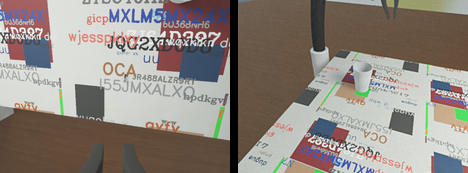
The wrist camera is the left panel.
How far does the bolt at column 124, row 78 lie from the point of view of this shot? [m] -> 0.344 m.
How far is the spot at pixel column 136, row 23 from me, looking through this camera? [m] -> 0.310 m.
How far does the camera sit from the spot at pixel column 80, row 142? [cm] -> 145.4 cm.
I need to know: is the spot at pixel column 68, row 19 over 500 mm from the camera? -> No.
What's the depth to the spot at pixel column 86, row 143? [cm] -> 144.0 cm.
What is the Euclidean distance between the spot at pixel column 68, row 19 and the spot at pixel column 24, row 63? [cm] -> 15.8 cm.
